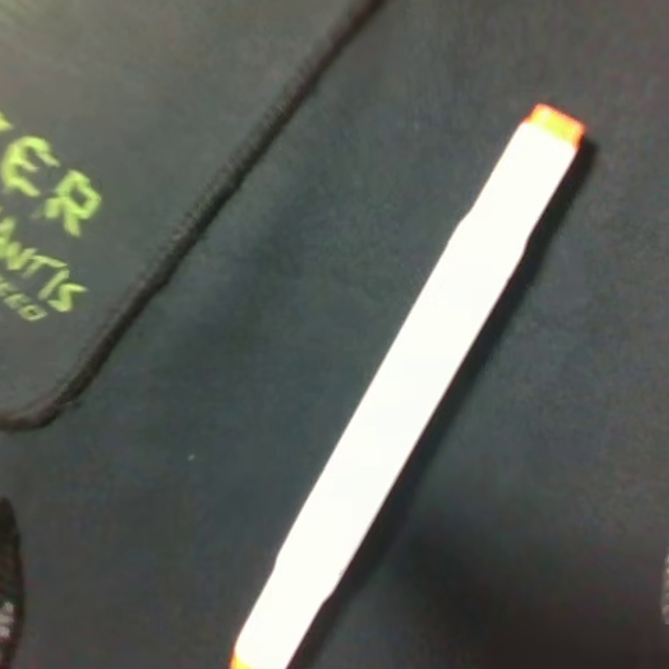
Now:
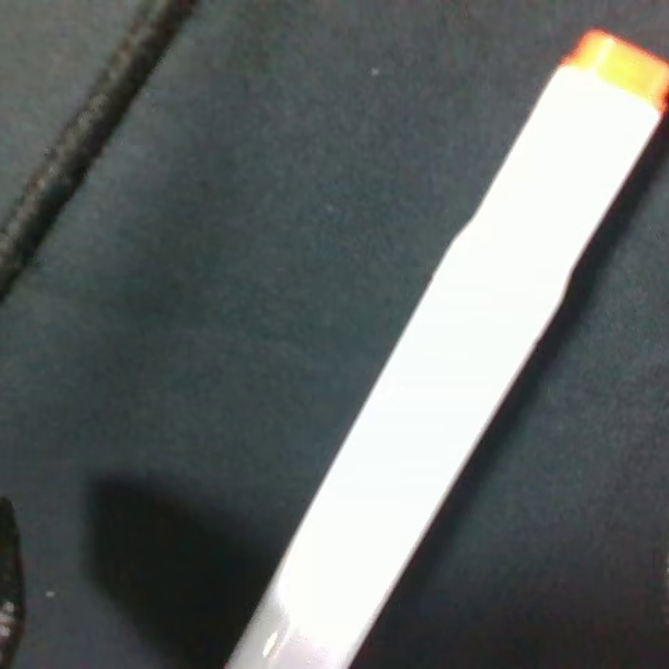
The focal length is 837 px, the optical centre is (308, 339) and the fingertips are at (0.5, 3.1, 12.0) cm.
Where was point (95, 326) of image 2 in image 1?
[238, 276]
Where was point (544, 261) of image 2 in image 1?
[505, 245]
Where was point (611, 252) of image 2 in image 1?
[551, 235]
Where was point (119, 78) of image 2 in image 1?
[269, 126]
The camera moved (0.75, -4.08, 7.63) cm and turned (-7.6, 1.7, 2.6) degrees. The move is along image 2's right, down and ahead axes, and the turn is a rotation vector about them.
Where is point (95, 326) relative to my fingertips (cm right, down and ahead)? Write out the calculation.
In image 1: (238, 276)
Lens distortion: small
Without the rotation = (238, 276) rotated by (7.6, -1.7, -2.6) degrees = (206, 166)
Disparity in y = 166 - 326 = -160 px
Pixels from centre = 166 - 339 = -173 px
Depth = (focal length * move down - pixels from centre * move ahead) / disparity = (837 * (-4.08) - (-173) * 7.63) / (-160) = (-3414.96 - (-1319.99)) / (-160) = -2094.97 / (-160) = 13.1 cm
Right of the camera = (x - centre x) * depth / focal length = (95 - 308) * 13.1 / 837 = -3.3 cm
Down from the camera = (y - centre y) * depth / focal length = (326 - 339) * 13.1 / 837 = -0.2 cm
Offset = (right, down, depth) - fingertips = (-3.3, -0.2, 13.1) - (0.5, 3.1, 12.0) = (-3.8, -3.3, 1.1) cm
If I closed now, would that point be between the fingertips? no
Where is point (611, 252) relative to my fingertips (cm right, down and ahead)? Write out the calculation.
In image 1: (551, 235)
Lens distortion: small
Without the rotation = (551, 235) rotated by (7.6, -1.7, -2.6) degrees = (523, 110)
Disparity in y = 110 - 252 = -142 px
Pixels from centre = 110 - 339 = -229 px
Depth = (focal length * move down - pixels from centre * move ahead) / disparity = (837 * (-4.08) - (-229) * 7.63) / (-142) = (-3414.96 - (-1747.27)) / (-142) = -1667.69 / (-142) = 11.7 cm
Right of the camera = (x - centre x) * depth / focal length = (611 - 308) * 11.7 / 837 = 4.2 cm
Down from the camera = (y - centre y) * depth / focal length = (252 - 339) * 11.7 / 837 = -1.2 cm
Offset = (right, down, depth) - fingertips = (4.2, -1.2, 11.7) - (0.5, 3.1, 12.0) = (3.7, -4.3, -0.3) cm
If I closed now, would that point be between the fingertips? no
